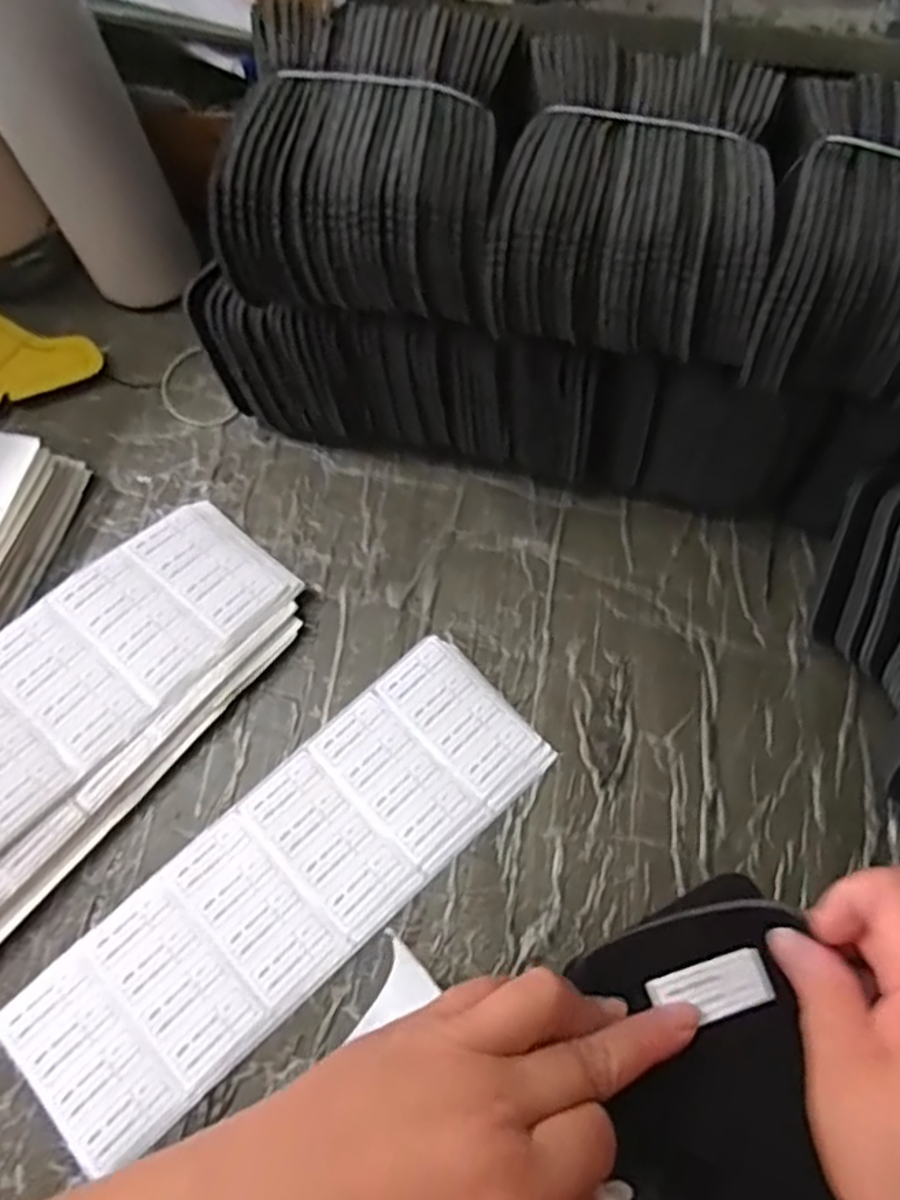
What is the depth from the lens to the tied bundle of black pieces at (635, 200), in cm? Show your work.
Edge pixels: (660, 53), (614, 352)
Physical span across the view ≈ 13.4 cm
Span in pixels = √((660 − 614)² + (352 − 53)²) = 303 px
Focal length ≈ 790 px
Distance = focal length × physical span ÷ span in pixels = 790 × 13.4 ÷ 303 = 34.9 cm
